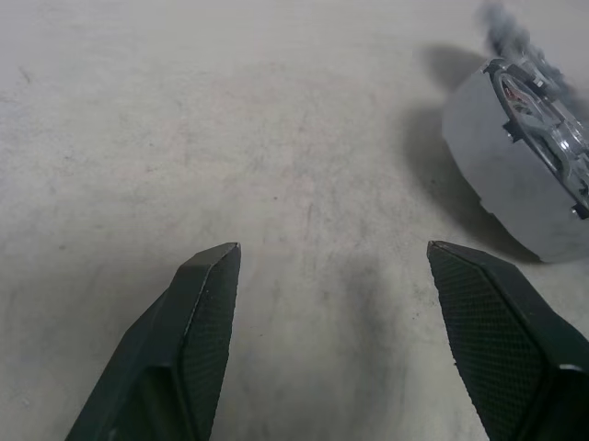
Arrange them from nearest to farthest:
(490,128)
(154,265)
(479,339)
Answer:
1. (479,339)
2. (154,265)
3. (490,128)

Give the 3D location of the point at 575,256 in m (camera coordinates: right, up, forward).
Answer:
(0.094, -0.012, 0.120)

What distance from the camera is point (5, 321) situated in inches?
3.21

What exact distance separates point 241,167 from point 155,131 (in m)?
0.033

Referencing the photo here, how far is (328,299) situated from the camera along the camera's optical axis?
0.103 m

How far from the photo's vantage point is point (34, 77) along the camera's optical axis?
12.5cm

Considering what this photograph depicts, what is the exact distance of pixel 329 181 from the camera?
13.2 centimetres

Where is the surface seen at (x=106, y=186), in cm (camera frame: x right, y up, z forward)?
(-5.7, 1.1, 10.9)

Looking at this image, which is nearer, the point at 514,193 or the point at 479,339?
the point at 479,339

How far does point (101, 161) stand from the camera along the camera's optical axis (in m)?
0.113

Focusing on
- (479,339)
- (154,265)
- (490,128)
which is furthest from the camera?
(490,128)

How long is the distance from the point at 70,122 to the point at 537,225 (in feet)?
0.513

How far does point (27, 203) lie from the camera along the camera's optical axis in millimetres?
99

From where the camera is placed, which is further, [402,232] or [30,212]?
[402,232]

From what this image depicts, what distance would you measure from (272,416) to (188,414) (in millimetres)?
26

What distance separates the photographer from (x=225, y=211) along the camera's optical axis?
114mm

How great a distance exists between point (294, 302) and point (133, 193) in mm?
59

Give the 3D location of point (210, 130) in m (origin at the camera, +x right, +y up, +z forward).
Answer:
(-0.031, 0.034, 0.133)

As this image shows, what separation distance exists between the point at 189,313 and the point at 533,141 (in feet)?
0.360

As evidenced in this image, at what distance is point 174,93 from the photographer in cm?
14.0

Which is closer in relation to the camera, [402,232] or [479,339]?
[479,339]

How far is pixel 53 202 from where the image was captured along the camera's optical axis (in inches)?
3.99

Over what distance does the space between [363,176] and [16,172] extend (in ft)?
0.365
